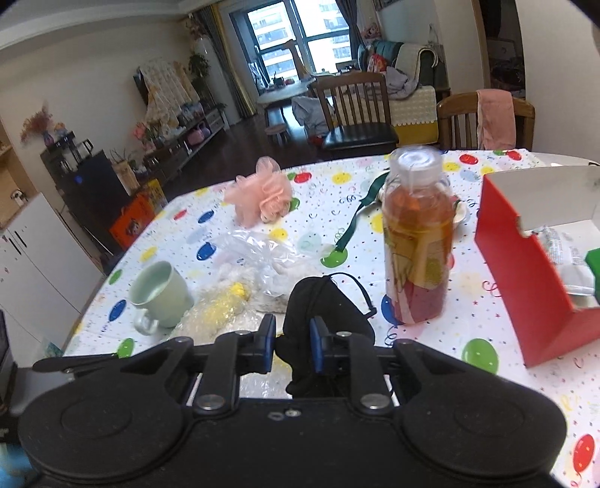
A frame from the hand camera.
<question>Between pixel (169, 155) and the red open box at (525, 270), which is at greater depth?</question>
<answer>Pixel (169, 155), by depth.</answer>
<question>Quick one: pixel (255, 310) nearer the lens than pixel (116, 262)? (yes/no)</question>
<answer>yes</answer>
<question>Work out whether pixel (106, 55) or pixel (280, 270) is the more distant one.</question>
<answer>Pixel (106, 55) is farther.</answer>
<question>Give me the range from the camera to pixel (523, 159).</question>
<answer>Approximately 0.44m.</answer>
<question>Judge whether pixel (129, 109) lies more than 6m away from the camera. (yes/no)</question>
<answer>no</answer>
<question>How far is pixel (169, 155) located from the red open box at (525, 270)?</question>
<answer>Looks like 3.45m.</answer>
